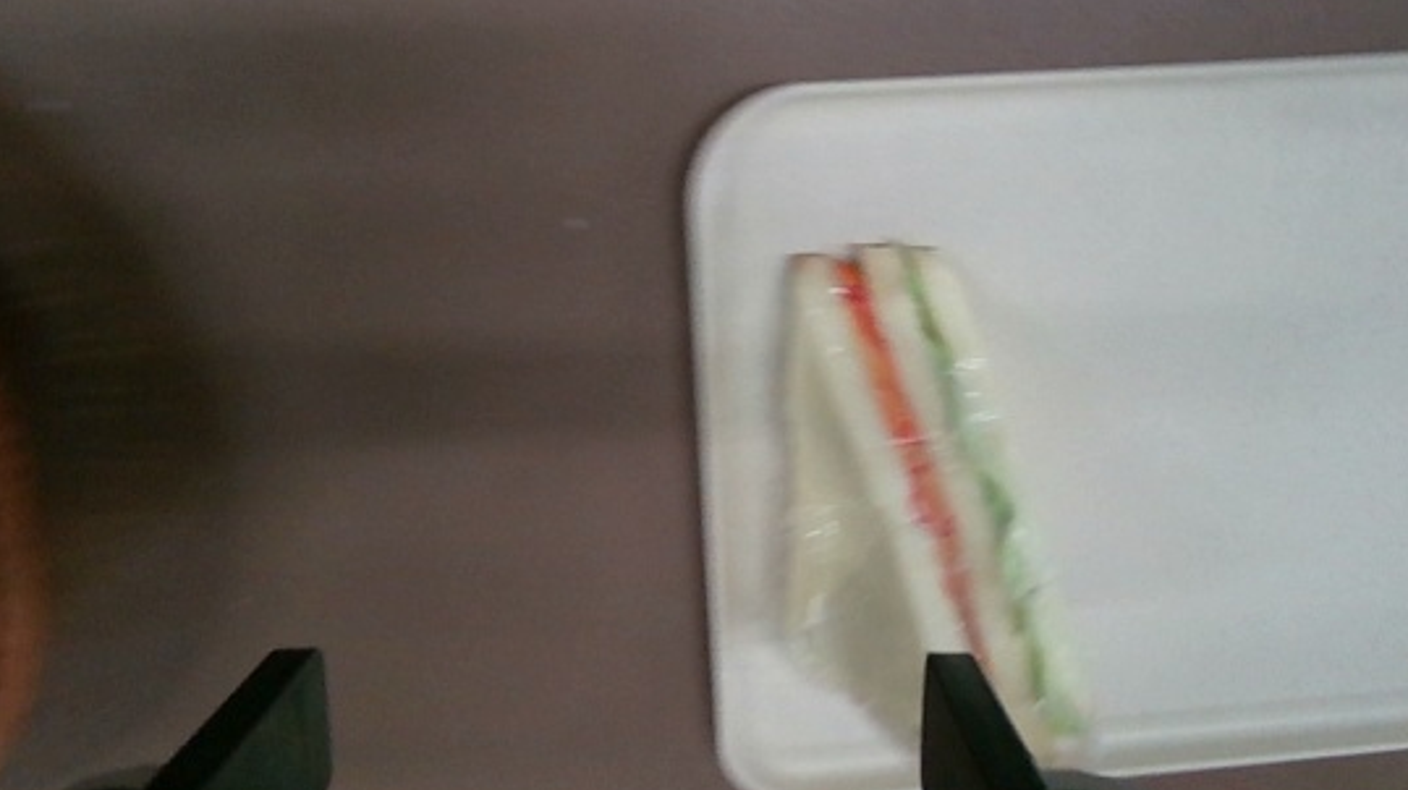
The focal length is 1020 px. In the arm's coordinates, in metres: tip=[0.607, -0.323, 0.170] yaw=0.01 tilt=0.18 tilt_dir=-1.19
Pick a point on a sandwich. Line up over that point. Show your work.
Sandwich: at (914, 550)
Where the gripper would land: (631, 334)
Offset right in the picture ≈ 0.083 m
Offset up in the picture ≈ -0.059 m
Picture right, in the arm's axes = (cos(yaw), sin(yaw)) = (cos(0.01), sin(0.01)) = (1.000, 0.010)
Picture up, in the arm's axes = (-sin(yaw), cos(yaw)) = (-0.010, 1.000)
Move = offset right · picture right + offset up · picture up = 0.083 · (1.000, 0.010) + (-0.059) · (-0.010, 1.000) = (0.084, -0.058) m
Target = tip + move = (0.607, -0.323) + (0.084, -0.058) = (0.691, -0.381) m
Length of the move = √(0.084² + (-0.058)²) = 0.102 m
Lined up before moving (within 0.02 m)? 0.102 ≥ 0.02, so no
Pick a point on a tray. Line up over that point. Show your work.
Tray: at (1252, 275)
Where the gripper would land: (631, 334)
Offset right in the picture ≈ 0.200 m
Offset up in the picture ≈ 0.015 m
Picture right, in the arm's axes = (cos(yaw), sin(yaw)) = (cos(0.01), sin(0.01)) = (1.000, 0.010)
Picture up, in the arm's axes = (-sin(yaw), cos(yaw)) = (-0.010, 1.000)
Move = offset right · picture right + offset up · picture up = 0.200 · (1.000, 0.010) + 0.015 · (-0.010, 1.000) = (0.200, 0.017) m
Target = tip + move = (0.607, -0.323) + (0.200, 0.017) = (0.807, -0.306) m
Length of the move = √(0.200² + 0.017²) = 0.201 m
Lined up before moving (within 0.02 m)? 0.201 ≥ 0.02, so no
